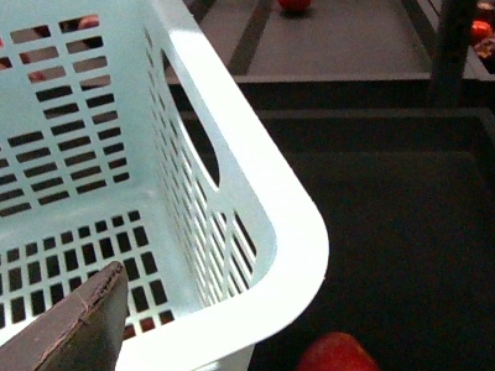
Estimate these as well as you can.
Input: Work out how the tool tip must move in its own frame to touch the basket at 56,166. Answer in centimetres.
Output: left: 19.2 centimetres, then down: 12.0 centimetres, then forward: 26.2 centimetres
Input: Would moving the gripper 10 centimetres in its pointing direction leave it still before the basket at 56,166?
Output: yes
